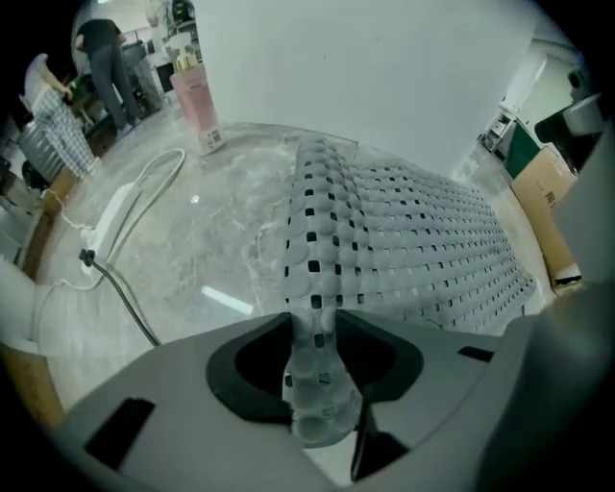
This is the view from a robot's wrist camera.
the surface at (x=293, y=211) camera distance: 5.3 inches
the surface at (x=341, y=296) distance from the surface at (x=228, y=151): 13.6 inches
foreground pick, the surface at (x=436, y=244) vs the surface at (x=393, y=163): the surface at (x=436, y=244)
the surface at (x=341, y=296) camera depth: 4.4 inches
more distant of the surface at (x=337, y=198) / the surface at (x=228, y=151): the surface at (x=228, y=151)
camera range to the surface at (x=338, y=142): 11.4 inches
